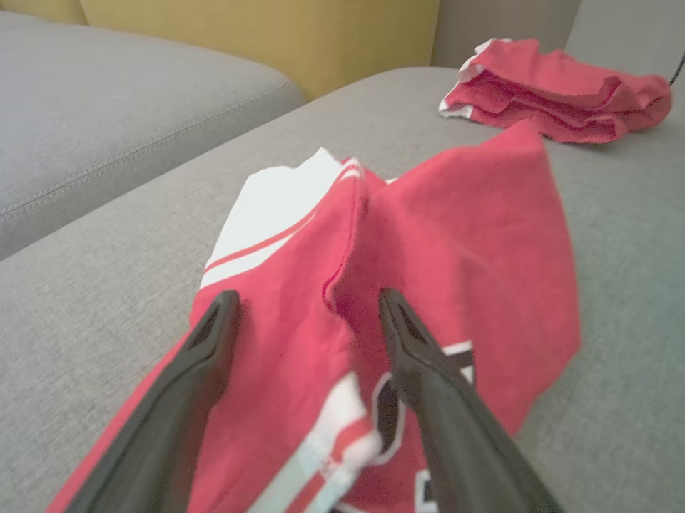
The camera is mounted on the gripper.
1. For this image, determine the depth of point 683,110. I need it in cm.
76.0
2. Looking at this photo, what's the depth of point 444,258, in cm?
10.9
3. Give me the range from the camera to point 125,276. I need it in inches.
7.4
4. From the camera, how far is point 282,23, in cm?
59.2
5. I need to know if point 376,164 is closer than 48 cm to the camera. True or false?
True
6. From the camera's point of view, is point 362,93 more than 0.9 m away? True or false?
False
